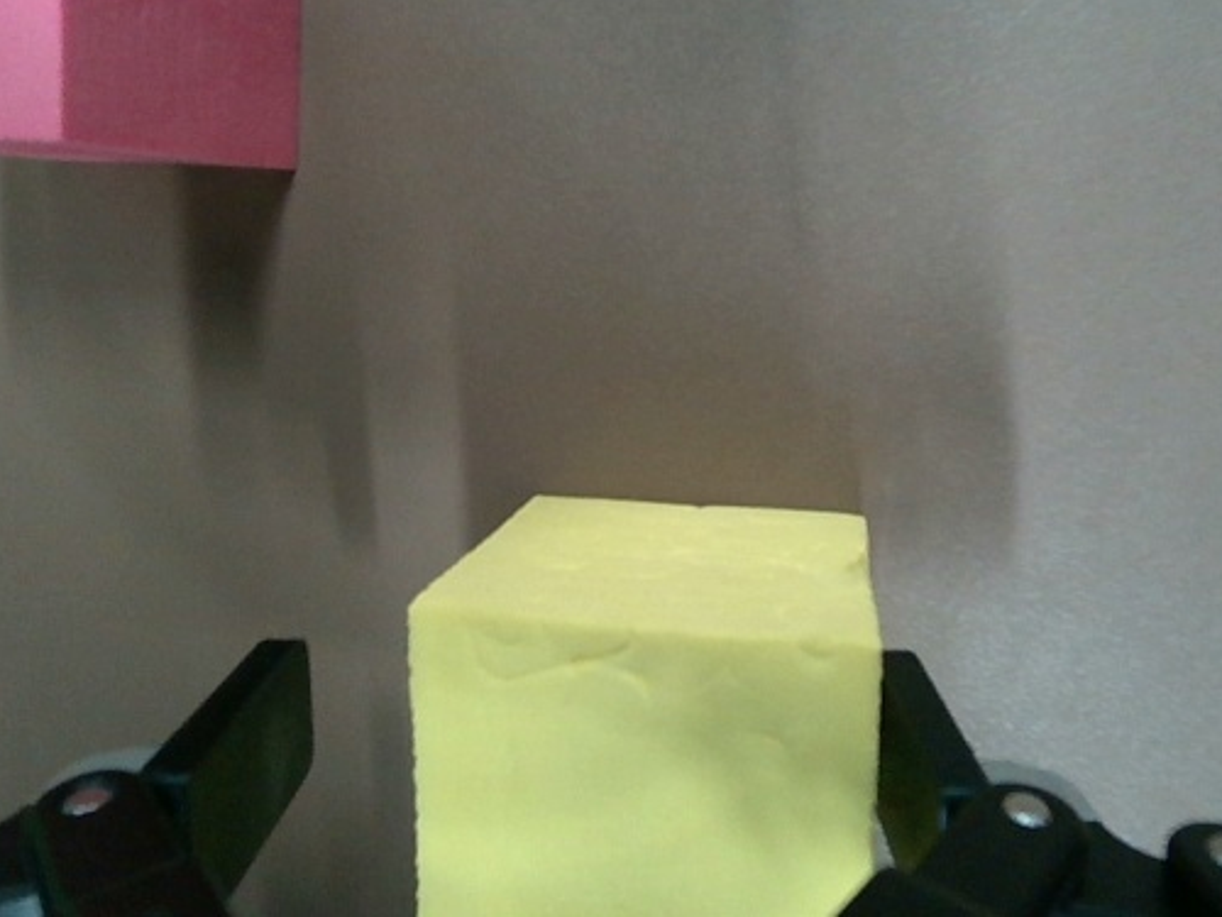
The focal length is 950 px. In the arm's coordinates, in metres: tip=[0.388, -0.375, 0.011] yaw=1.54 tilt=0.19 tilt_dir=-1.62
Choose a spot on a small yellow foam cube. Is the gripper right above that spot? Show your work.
Small yellow foam cube: at (643, 712)
Going straight down, the gripper lands at: (591, 698)
Offset right in the image ~ 0.017 m
Offset up in the image ~ 0.019 m
Image right, in the arm's axes = (cos(yaw), sin(yaw)) = (cos(1.54), sin(1.54)) = (0.031, 1.000)
Image up, in the arm's axes = (-sin(yaw), cos(yaw)) = (-1.000, 0.031)
Move = offset right * image right + offset up * image up = 0.017 * (0.031, 1.000) + 0.019 * (-1.000, 0.031) = (-0.018, 0.018) m
New position = tip + move = (0.388, -0.375) + (-0.018, 0.018) = (0.370, -0.357) m
Length of the move = sqrt((-0.018)**2 + 0.018**2) = 0.025 m
Lined up (within 0.02 m)? 0.025 >= 0.02, so no
